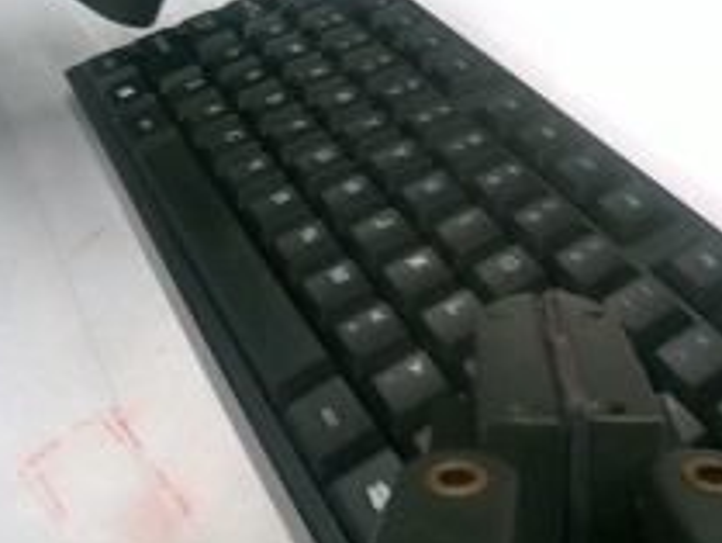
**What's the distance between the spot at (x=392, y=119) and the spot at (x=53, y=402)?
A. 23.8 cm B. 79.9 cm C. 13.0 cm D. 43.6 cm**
C

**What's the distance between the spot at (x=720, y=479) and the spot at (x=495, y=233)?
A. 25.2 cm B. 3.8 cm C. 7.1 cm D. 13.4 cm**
D

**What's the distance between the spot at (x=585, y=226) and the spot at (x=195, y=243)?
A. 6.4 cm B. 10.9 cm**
B

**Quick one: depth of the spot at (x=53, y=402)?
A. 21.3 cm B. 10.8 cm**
A

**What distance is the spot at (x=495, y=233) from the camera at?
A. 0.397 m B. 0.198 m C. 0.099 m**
B

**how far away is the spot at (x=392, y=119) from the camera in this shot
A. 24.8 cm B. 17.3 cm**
A

